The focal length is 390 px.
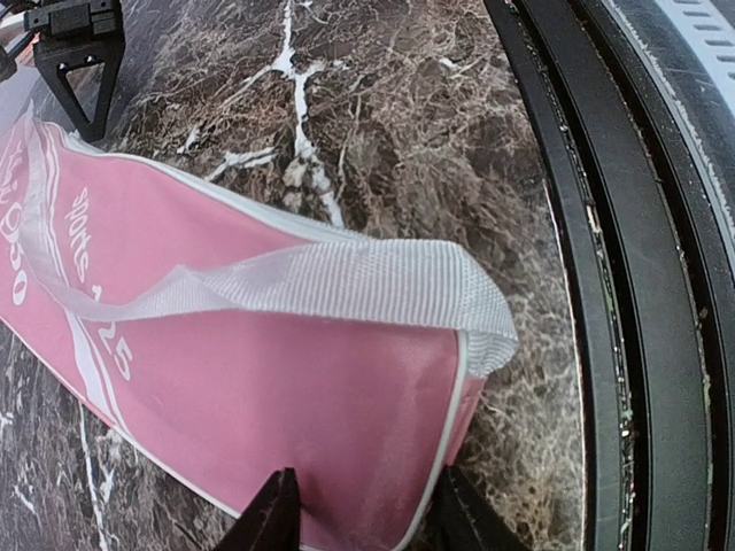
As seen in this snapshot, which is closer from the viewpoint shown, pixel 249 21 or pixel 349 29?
pixel 349 29

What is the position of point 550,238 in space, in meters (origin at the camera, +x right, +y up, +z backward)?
(0.062, 0.012, -0.115)

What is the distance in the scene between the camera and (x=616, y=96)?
0.392ft

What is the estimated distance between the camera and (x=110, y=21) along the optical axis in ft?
0.58

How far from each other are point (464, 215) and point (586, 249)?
4.2 cm

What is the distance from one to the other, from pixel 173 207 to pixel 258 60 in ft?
0.36

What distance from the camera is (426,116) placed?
0.15 m

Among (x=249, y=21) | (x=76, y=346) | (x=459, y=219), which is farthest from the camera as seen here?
(x=249, y=21)

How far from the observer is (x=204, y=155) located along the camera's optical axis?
18.9cm

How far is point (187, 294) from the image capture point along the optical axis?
138mm

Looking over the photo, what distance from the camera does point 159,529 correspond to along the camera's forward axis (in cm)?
13.1

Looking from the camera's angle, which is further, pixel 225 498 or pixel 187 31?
pixel 187 31

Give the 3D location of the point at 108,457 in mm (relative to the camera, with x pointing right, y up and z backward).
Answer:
(-122, -89, -153)

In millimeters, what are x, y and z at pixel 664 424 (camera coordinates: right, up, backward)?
(89, -43, -85)

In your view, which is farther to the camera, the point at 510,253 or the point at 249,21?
the point at 249,21

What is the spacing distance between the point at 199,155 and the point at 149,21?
282mm

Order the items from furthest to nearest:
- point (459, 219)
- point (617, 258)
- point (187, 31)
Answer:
point (187, 31), point (459, 219), point (617, 258)

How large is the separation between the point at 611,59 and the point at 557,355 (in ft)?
0.41

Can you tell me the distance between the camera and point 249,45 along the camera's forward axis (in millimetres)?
214

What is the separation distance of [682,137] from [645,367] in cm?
8.6

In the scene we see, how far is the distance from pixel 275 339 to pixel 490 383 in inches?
2.61

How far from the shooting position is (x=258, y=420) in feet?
0.37

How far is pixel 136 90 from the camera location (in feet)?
0.85
